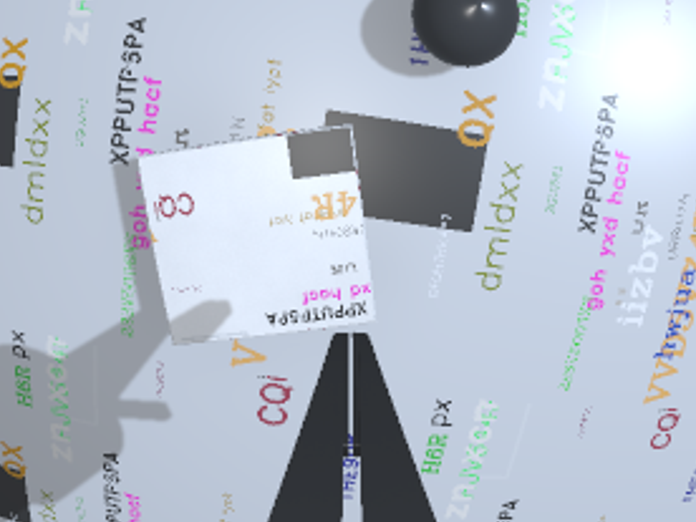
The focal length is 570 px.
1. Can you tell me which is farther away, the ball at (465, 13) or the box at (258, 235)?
The box.
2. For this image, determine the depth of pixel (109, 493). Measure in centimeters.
28.1 cm.
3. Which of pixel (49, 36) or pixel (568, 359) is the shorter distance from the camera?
Pixel (49, 36).
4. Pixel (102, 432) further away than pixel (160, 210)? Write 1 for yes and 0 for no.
1
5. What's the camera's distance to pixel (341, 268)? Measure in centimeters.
22.1 cm.
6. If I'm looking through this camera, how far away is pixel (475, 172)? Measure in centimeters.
24.4 cm.
